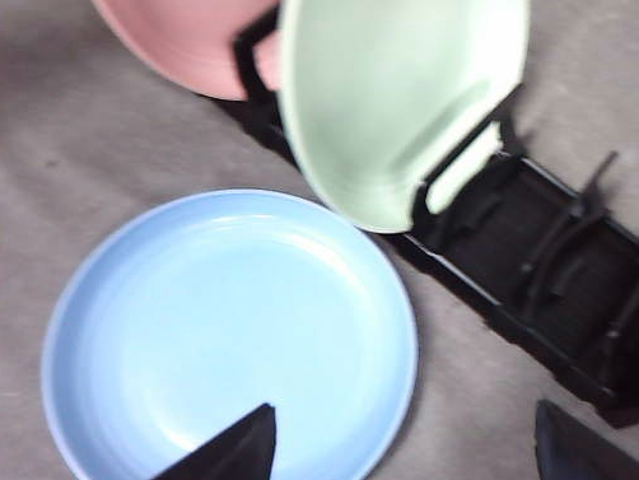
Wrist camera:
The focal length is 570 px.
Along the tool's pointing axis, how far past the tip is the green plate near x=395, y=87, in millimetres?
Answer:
About 269 millimetres along the axis.
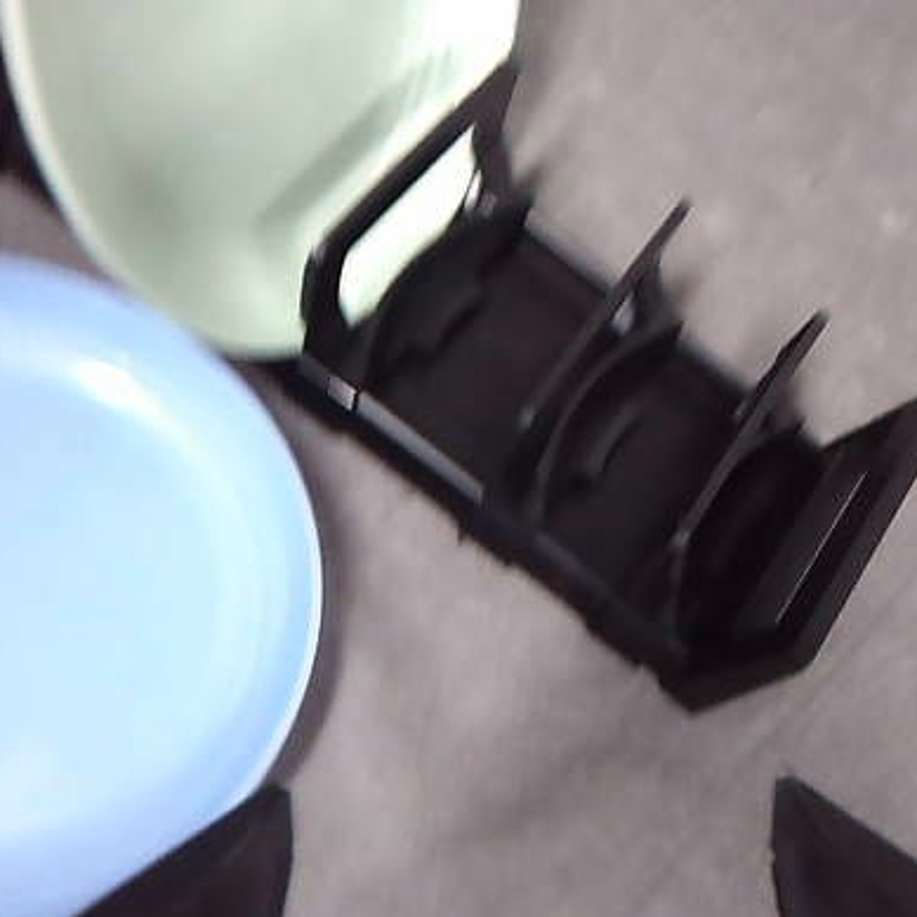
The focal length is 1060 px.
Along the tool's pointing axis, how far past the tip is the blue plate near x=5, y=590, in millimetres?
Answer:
About 190 millimetres along the axis.
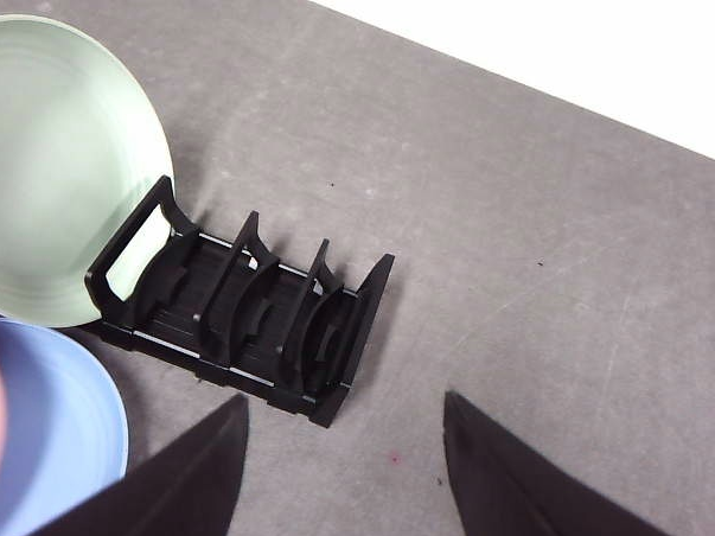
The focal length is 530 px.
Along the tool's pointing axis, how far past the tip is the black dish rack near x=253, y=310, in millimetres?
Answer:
About 290 millimetres along the axis.
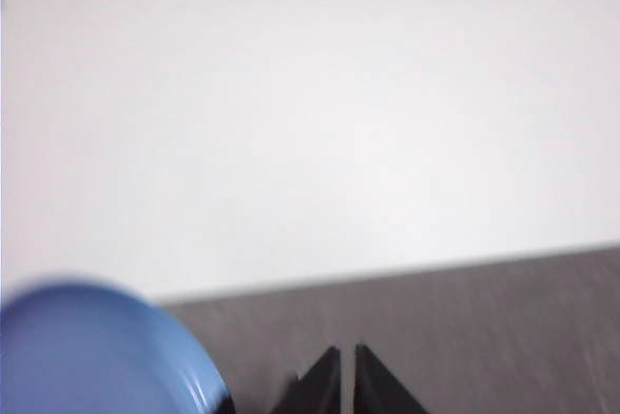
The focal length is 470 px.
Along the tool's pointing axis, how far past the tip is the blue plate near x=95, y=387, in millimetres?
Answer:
About 172 millimetres along the axis.
